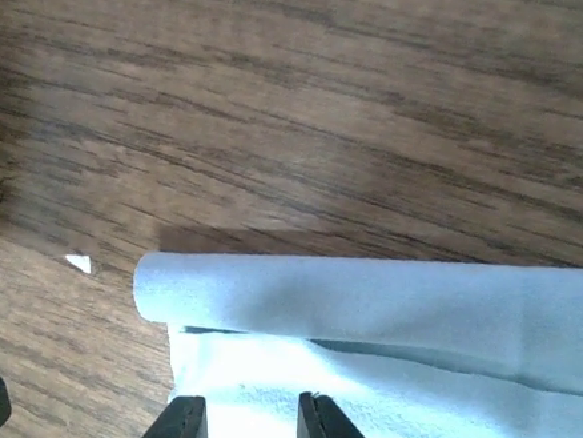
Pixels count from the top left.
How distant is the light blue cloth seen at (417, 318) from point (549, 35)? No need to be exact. 49 mm
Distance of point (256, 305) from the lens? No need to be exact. 103 mm
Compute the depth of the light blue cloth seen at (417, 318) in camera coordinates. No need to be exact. 94 mm
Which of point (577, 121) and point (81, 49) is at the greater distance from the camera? point (81, 49)
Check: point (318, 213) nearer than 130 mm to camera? yep
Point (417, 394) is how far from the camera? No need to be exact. 98 mm
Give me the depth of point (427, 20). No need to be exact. 84 mm
